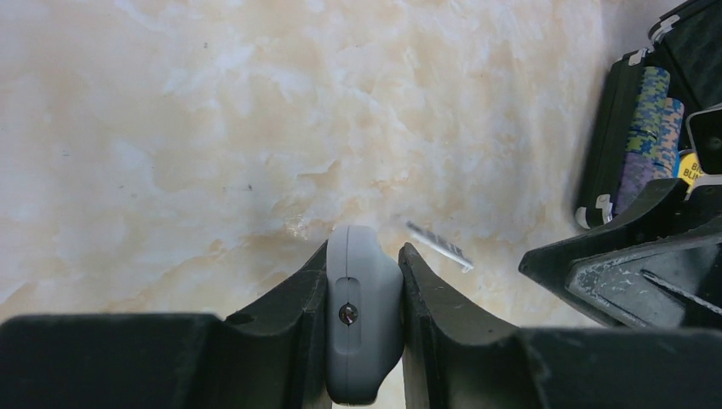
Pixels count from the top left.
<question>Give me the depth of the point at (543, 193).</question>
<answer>33.0 centimetres</answer>
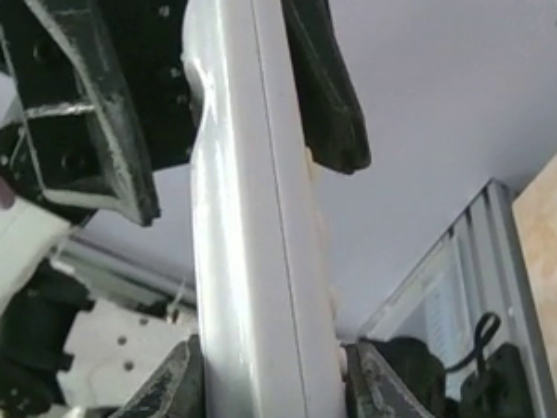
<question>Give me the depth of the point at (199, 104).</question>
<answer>16.5 centimetres</answer>
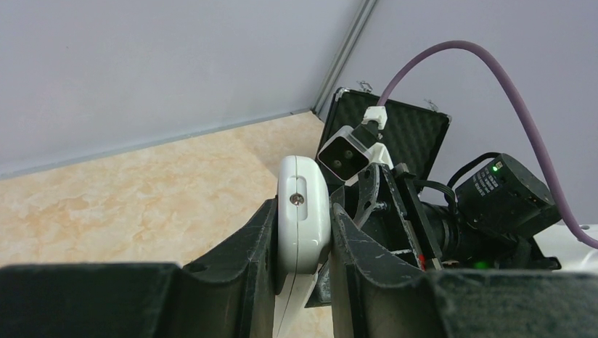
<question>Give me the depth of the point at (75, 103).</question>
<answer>47.9 centimetres</answer>
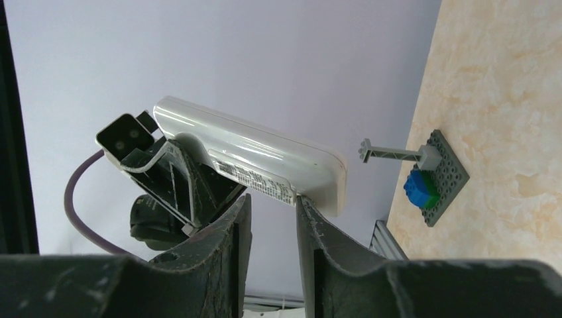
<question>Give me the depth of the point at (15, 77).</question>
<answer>67.0 centimetres</answer>
